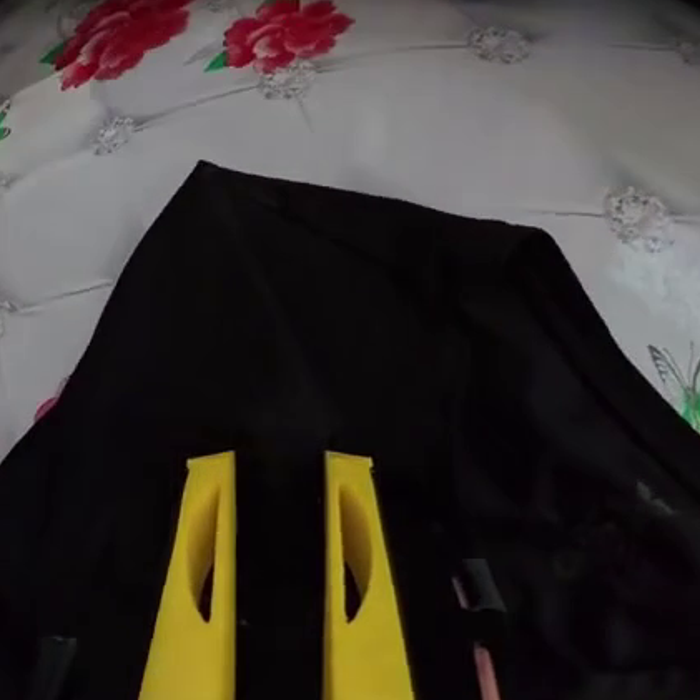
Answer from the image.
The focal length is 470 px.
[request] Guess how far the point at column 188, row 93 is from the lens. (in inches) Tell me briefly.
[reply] The z-distance from the camera to the point at column 188, row 93 is 10.5 inches.
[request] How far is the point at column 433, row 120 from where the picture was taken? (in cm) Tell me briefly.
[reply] Looking through the camera, the point at column 433, row 120 is about 22.1 centimeters away.
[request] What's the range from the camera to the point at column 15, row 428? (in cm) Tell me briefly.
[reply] The depth of the point at column 15, row 428 is 21.6 centimeters.
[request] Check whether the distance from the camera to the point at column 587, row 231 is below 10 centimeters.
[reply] no
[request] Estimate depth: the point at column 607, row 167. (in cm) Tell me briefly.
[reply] The z-distance from the camera to the point at column 607, row 167 is 19.7 centimeters.
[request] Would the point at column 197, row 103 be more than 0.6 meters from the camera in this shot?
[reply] no
